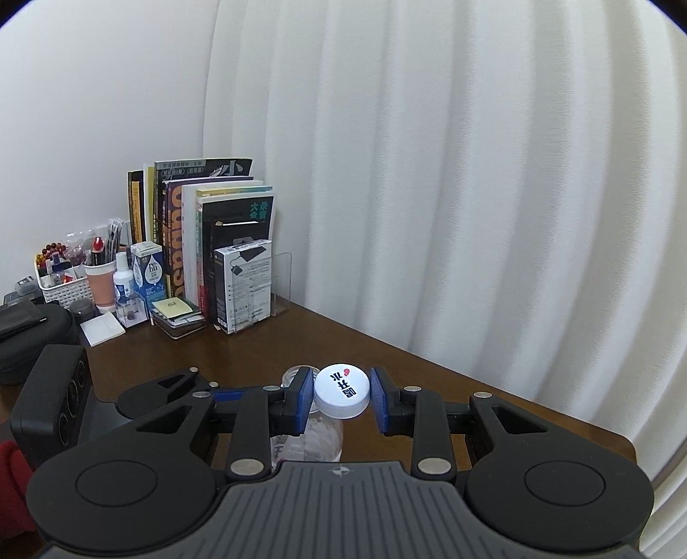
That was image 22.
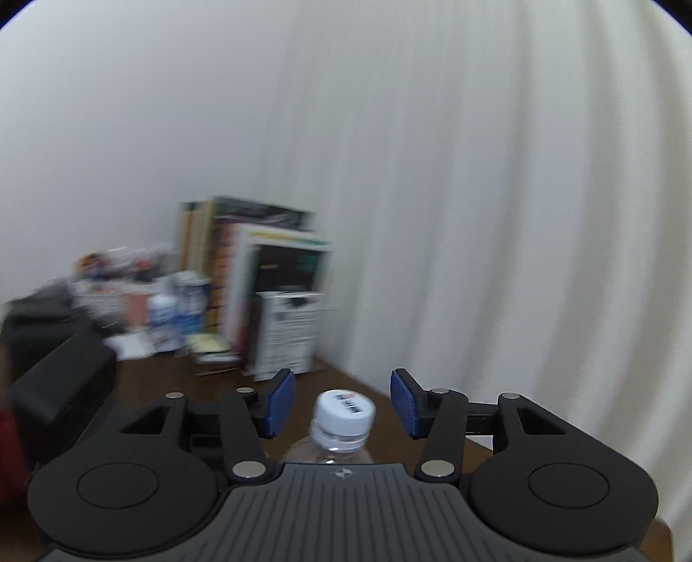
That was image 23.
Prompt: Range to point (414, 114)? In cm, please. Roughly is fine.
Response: About 55 cm from the camera.

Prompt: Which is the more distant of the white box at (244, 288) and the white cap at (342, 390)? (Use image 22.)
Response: The white box is further.

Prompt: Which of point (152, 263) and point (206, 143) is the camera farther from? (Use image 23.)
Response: Point (206, 143) lies farther out.

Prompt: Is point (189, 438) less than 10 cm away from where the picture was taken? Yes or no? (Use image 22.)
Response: yes

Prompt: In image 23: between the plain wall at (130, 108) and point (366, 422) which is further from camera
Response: The plain wall at (130, 108), by depth.

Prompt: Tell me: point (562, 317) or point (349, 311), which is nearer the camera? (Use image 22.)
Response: Point (562, 317) sits closer.

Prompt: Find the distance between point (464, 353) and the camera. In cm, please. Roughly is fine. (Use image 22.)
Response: Looks like 51 cm.

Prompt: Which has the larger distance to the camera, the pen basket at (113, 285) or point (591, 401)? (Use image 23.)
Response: Looks like the pen basket at (113, 285).

